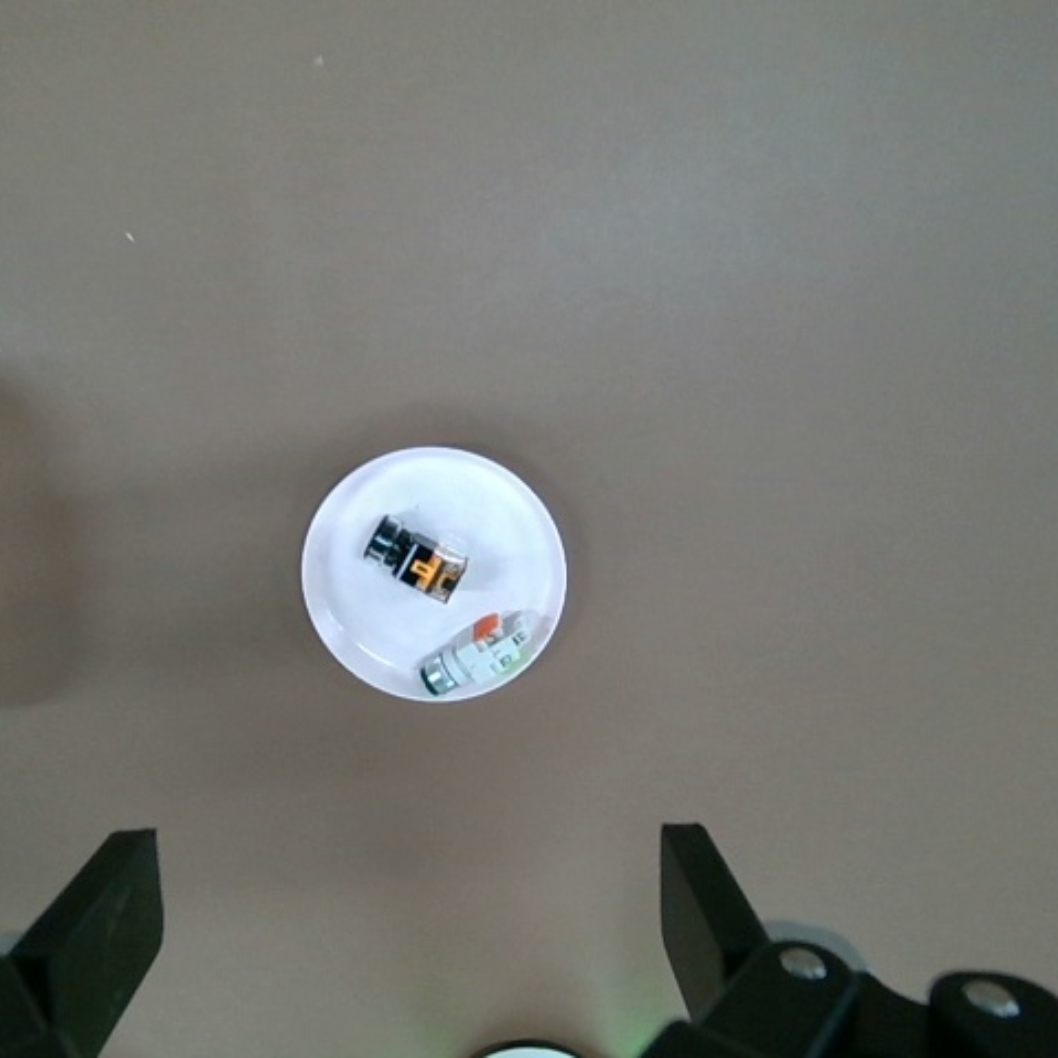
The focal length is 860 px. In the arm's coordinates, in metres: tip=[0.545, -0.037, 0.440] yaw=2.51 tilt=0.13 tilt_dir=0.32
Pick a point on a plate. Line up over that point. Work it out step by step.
Plate: at (452, 497)
Spot straight below the gripper: (489, 481)
Error right in the picture ≈ -0.025 m
Error up in the picture ≈ -0.011 m
Picture right, in the arm's axes = (cos(yaw), sin(yaw)) = (cos(2.51), sin(2.51)) = (-0.807, 0.590)
Picture up, in the arm's axes = (-sin(yaw), cos(yaw)) = (-0.590, -0.807)
Move = error right · picture right + error up · picture up = -0.025 · (-0.807, 0.590) + (-0.011) · (-0.590, -0.807) = (0.027, -0.006) m
Goal = tip + move = (0.545, -0.037) + (0.027, -0.006) = (0.572, -0.043) m
Distance to move = √(0.027² + (-0.006)²) = 0.028 m
Lined up to begin with (within 0.02 m)? 0.028 ≥ 0.02, so no
